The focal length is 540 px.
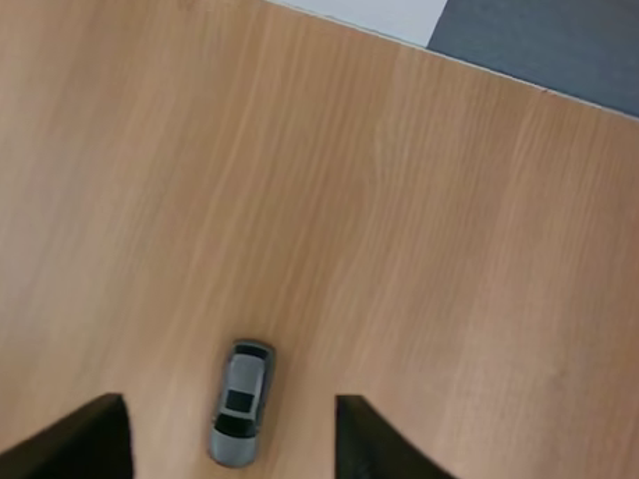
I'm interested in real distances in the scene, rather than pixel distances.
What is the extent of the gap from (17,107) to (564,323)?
1.131 feet

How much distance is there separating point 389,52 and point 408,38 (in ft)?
0.052

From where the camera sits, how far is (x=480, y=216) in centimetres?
32.8

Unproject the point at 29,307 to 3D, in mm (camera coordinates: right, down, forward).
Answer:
(-162, 38, 292)

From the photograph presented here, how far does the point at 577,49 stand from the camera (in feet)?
1.020

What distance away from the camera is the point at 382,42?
336 millimetres

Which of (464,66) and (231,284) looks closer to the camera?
(231,284)

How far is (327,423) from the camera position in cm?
30.1

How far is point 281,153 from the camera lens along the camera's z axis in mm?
320

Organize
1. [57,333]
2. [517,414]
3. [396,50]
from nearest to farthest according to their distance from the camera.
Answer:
[57,333] < [517,414] < [396,50]

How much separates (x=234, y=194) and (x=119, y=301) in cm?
9.0

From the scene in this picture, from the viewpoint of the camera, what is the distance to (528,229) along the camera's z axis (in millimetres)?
330

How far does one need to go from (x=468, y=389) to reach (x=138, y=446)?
0.623ft

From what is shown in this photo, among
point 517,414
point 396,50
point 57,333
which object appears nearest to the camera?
point 57,333

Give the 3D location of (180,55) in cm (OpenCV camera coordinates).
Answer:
(-8.3, -10.9, 32.2)

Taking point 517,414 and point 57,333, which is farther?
point 517,414

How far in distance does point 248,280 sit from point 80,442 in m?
0.212

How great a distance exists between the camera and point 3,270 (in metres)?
0.293

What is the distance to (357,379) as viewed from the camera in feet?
1.005

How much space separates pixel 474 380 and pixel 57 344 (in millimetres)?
238

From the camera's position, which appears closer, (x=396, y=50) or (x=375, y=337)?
(x=375, y=337)

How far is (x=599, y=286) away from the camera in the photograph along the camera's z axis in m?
0.329

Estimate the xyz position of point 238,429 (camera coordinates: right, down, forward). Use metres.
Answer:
(-0.043, 0.100, 0.278)
